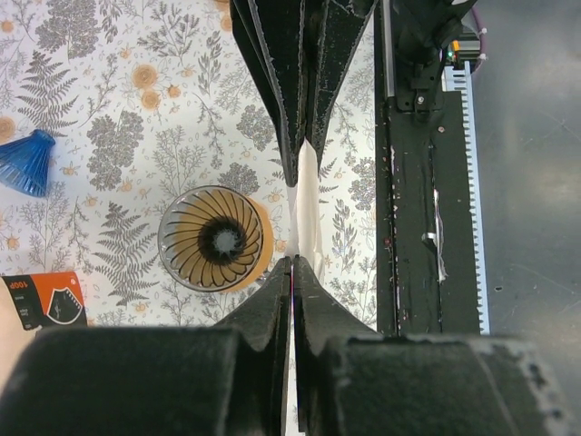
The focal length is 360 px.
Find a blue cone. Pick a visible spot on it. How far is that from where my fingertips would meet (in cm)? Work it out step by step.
Where the fingertips would meet: at (291, 266), depth ≈ 14.9 cm
Blue cone: at (23, 156), depth ≈ 49.6 cm
Ahead = object depth - fingertip depth = 49.6 - 14.9 = 34.7 cm
Right of the fingertips ≈ -38.2 cm
Down from the fingertips ≈ -10.7 cm
Total distance = sqrt(ahead^2 + right^2 + down^2) = sqrt(34.7^2 + (-38.2)^2 + (-10.7)^2) = 52.7 cm
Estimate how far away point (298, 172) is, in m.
0.152
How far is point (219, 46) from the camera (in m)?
0.564
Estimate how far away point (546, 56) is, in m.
0.543
